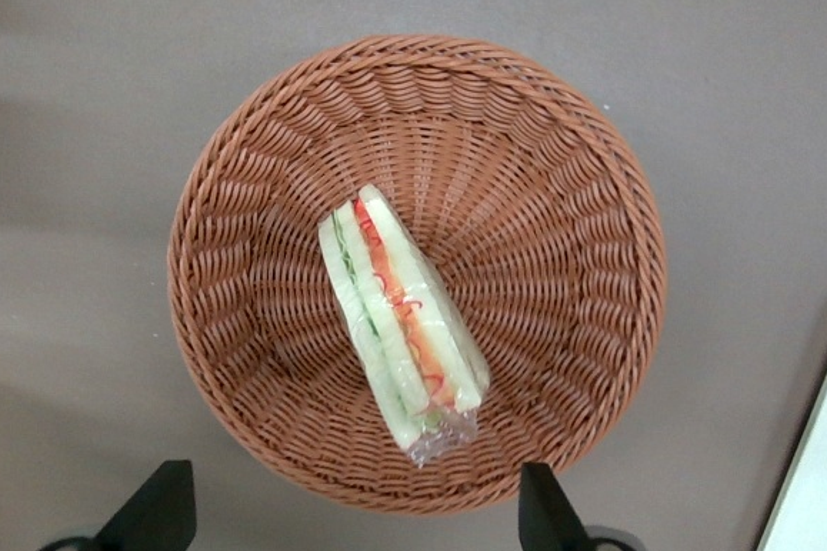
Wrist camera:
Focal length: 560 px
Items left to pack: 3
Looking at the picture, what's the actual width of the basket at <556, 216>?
I'd put it at 0.287 meters.
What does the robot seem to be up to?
Picking or placing a wrapped sandwich
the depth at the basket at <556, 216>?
Roughly 0.350 meters.
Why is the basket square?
It isn't square; it's round.
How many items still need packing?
3 items
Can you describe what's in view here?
A round, reddish-brown wicker basket sits on a plain grey surface, with a sandwich in clear plastic wrap lying inside it. Two black gripper fingers show at the bottom edge, and a pale edge of something is visible at the lower right.
